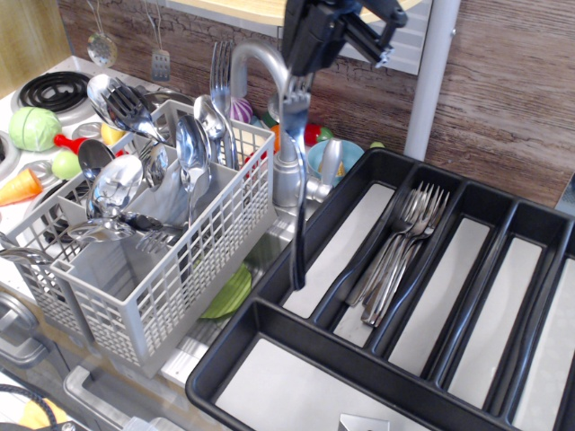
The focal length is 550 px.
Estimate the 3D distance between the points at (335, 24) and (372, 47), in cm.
2.4
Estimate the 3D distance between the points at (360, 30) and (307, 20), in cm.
4.1
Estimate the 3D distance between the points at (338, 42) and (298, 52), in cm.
3.6
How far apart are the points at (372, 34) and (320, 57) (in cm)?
3.3
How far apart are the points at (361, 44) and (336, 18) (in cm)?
1.9
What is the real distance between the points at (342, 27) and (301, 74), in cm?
4.2
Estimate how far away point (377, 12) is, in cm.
27.5
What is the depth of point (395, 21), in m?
0.272
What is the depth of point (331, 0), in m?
0.306
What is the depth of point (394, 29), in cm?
28.0
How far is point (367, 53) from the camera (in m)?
0.294
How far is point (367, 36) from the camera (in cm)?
29.2
